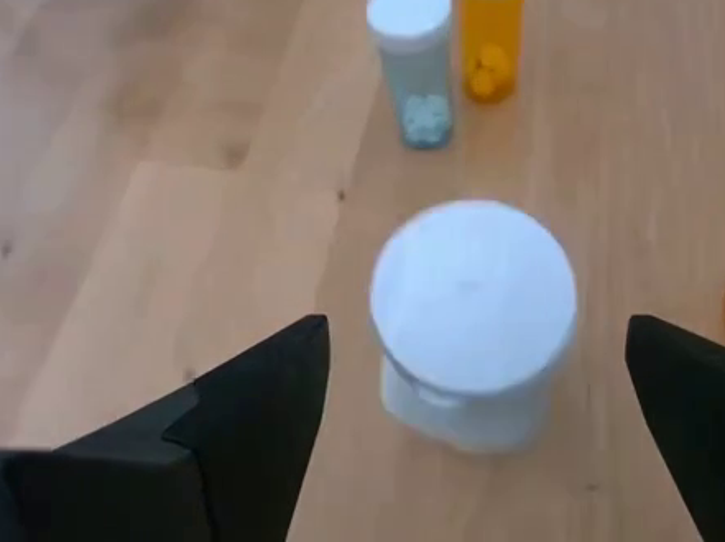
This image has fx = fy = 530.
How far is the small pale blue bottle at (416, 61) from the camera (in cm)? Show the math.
Actual span: about 2.2 cm
Edge pixels: (382, 62), (450, 61)
Apparent span = sqrt((450 - 382)^2 + (62 - 61)^2) = 68 px
Distance from the camera = focal length * actual span / apparent span = 530 * 2.2 / 68 = 17.1 cm
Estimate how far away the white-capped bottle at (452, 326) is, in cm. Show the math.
Actual span: about 3.6 cm
Edge pixels: (375, 326), (574, 326)
Apparent span = 574 - 375 = 199 px
Distance from the camera = focal length * actual span / apparent span = 530 * 3.6 / 199 = 9.6 cm
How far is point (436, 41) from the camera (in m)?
0.161
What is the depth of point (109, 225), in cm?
21.0
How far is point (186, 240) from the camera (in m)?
0.204
